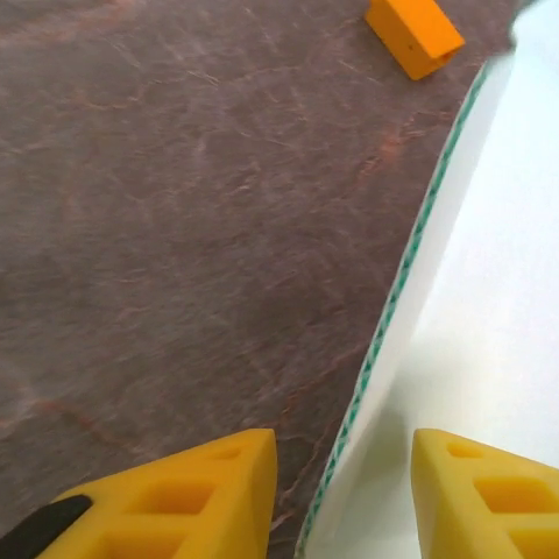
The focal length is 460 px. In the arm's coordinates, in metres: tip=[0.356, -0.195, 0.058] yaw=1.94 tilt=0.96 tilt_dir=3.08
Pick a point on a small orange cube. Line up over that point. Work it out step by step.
Small orange cube: pixel (414, 36)
Spot straight below the gripper: (263, 455)
Offset right in the image ≈ 0.054 m
Offset up in the image ≈ 0.176 m
Image right, in the arm's axes = (cos(yaw), sin(yaw)) = (cos(1.94), sin(1.94)) = (-0.361, 0.933)
Image up, in the arm's axes = (-sin(yaw), cos(yaw)) = (-0.933, -0.361)
Move = offset right × image right + offset up × image up = 0.054 × (-0.361, 0.933) + 0.176 × (-0.933, -0.361) = (-0.184, -0.013) m
New position = tip + move = (0.356, -0.195) + (-0.184, -0.013) = (0.172, -0.208) m
Distance to move = √((-0.184)² + (-0.013)²) = 0.184 m
Lined up before the move (within 0.02 m)? 0.184 ≥ 0.02, so no
